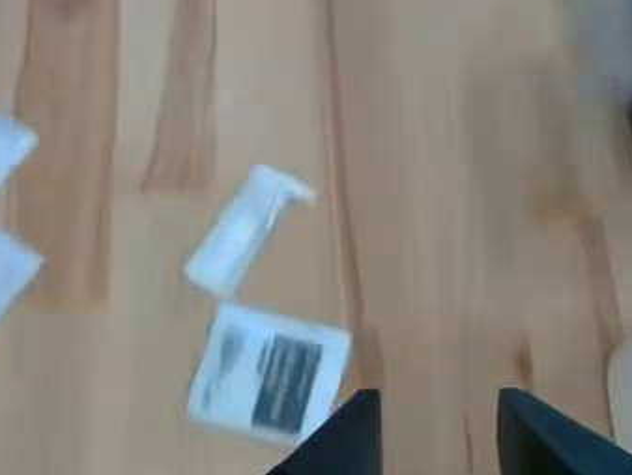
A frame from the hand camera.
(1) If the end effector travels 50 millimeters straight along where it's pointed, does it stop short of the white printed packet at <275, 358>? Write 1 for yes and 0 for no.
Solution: 1
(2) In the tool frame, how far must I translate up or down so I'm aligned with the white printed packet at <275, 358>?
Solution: 47 millimeters down.
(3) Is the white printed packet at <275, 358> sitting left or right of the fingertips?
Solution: Left.
